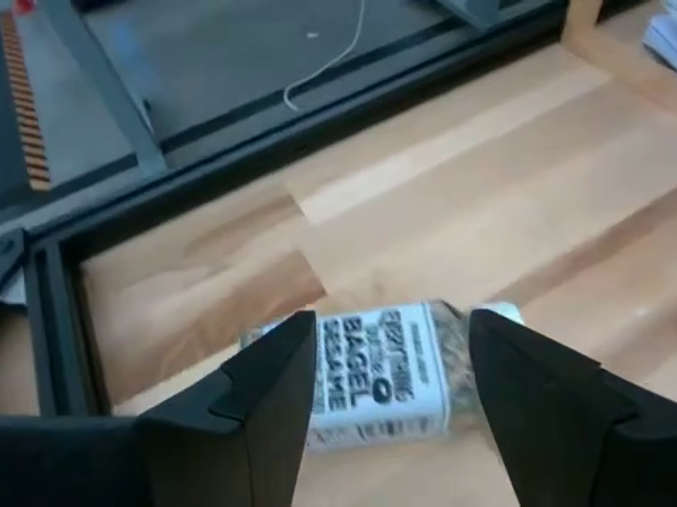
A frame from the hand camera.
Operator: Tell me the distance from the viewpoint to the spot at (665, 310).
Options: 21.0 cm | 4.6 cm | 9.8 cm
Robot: 21.0 cm
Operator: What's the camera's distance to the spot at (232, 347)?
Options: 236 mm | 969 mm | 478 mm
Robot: 236 mm
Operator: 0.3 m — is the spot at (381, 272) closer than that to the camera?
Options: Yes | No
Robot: Yes
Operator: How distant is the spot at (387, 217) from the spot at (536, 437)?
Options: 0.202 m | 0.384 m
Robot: 0.202 m
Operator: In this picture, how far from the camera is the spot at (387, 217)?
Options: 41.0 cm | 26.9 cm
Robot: 26.9 cm
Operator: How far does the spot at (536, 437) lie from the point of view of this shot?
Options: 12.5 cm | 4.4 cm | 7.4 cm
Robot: 7.4 cm
